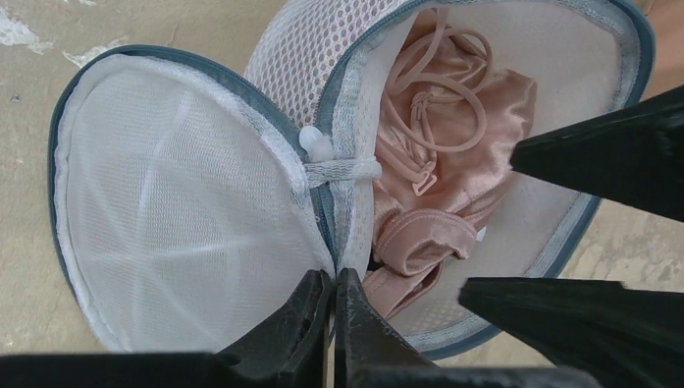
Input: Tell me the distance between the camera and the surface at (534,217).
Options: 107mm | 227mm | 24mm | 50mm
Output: 227mm
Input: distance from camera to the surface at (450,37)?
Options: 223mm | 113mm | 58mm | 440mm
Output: 223mm
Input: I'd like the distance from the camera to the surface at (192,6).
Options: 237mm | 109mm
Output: 237mm
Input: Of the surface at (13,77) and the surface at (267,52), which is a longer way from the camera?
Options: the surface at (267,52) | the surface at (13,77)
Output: the surface at (13,77)
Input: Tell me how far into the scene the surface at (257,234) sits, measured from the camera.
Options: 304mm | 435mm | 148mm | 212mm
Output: 148mm
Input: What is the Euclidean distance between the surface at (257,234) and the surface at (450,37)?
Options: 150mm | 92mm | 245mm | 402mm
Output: 150mm
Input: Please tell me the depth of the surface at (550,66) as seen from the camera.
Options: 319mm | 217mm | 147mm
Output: 217mm
